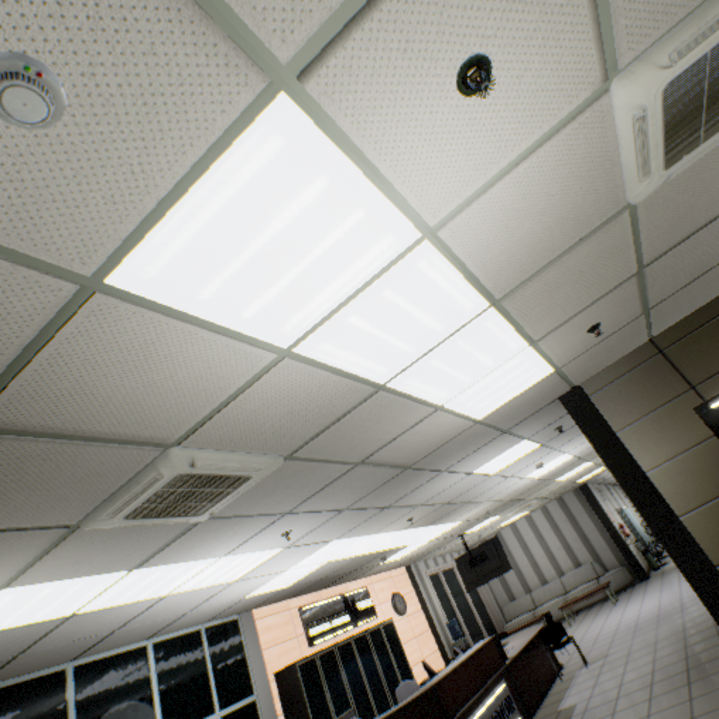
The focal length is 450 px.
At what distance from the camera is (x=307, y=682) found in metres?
7.96

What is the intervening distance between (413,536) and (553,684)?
3545 mm

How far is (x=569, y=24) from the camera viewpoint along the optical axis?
60.2 inches

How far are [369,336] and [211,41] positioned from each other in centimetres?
170

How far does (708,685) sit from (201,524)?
5.77m

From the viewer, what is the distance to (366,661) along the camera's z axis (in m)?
9.23

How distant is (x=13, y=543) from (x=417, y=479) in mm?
4043

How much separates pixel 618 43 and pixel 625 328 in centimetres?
326

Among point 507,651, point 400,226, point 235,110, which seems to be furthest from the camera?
point 507,651

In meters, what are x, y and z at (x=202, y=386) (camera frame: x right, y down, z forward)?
(-0.82, 0.14, 2.48)

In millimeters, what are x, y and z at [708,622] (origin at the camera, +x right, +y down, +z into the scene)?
(5555, 4173, 6879)

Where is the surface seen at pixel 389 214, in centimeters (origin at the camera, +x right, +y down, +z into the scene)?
(14, -64, 196)

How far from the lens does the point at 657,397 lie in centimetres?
478

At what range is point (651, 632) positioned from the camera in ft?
26.3

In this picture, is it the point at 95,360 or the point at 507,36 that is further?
the point at 95,360

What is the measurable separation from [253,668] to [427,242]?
846cm

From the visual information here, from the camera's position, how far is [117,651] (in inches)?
264

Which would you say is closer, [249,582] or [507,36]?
[507,36]

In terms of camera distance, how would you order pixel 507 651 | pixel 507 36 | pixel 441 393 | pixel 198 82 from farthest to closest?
pixel 507 651 → pixel 441 393 → pixel 507 36 → pixel 198 82

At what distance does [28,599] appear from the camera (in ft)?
13.0

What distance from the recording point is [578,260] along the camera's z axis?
2895mm

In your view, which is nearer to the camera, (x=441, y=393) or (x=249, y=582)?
(x=441, y=393)

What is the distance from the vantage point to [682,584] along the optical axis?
10436 mm
